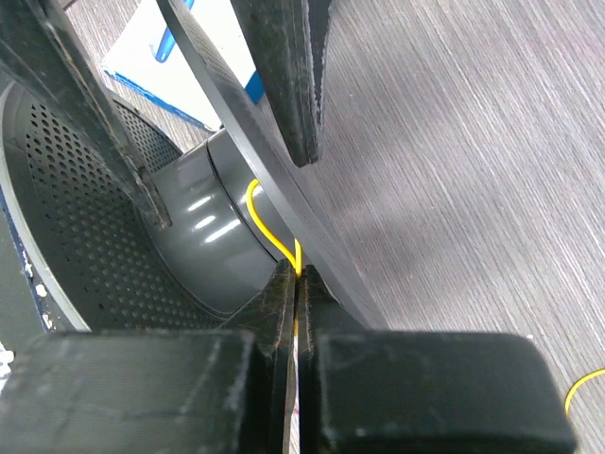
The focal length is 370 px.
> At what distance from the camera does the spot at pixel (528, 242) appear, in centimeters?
26.4
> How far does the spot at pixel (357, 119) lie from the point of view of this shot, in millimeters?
287
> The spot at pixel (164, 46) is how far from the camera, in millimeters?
276
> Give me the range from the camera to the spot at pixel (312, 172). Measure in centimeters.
29.0
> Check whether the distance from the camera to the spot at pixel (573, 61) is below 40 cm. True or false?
True.
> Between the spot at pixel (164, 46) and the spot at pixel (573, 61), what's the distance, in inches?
11.9
